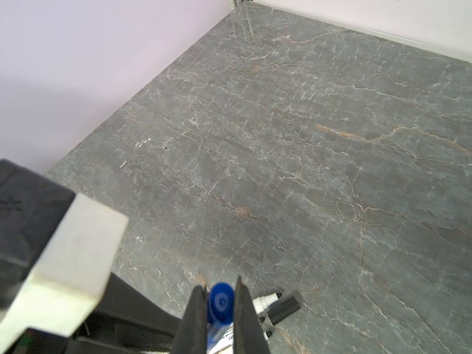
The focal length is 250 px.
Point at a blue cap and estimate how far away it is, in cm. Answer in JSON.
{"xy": [221, 295], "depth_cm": 8.6}
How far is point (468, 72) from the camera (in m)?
0.333
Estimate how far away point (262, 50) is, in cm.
51.5
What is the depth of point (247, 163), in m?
0.386
